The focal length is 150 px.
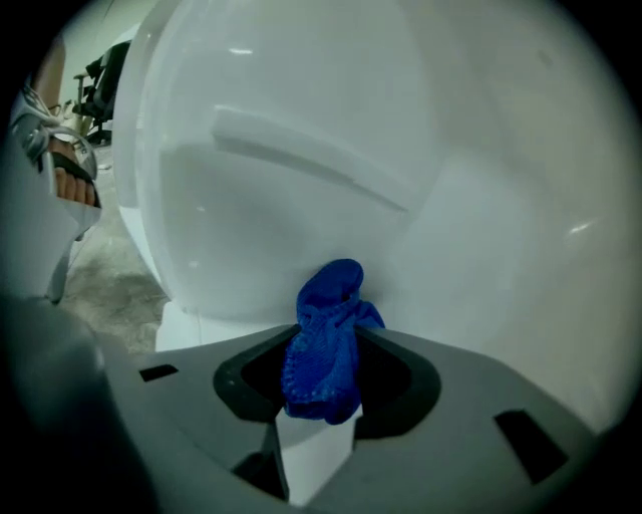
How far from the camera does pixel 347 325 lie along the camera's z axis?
0.321ft

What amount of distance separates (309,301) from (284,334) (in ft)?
0.098

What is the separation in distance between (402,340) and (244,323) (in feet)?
0.417

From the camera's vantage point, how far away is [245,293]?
4.41 inches

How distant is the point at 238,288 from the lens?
0.108 metres

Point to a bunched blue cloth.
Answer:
[326,341]

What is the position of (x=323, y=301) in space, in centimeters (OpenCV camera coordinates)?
(0.1, 3.5, 10.7)

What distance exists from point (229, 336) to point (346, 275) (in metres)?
0.118

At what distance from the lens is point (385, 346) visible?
7.0cm

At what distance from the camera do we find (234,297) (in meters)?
0.111

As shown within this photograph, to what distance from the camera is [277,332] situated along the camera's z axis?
0.288ft

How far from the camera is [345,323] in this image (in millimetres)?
99

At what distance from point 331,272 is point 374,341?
0.058 m

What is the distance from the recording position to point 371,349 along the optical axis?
7.7cm

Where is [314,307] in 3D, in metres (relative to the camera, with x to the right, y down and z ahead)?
(-0.006, 0.039, 0.104)

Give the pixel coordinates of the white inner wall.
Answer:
(301, 151)
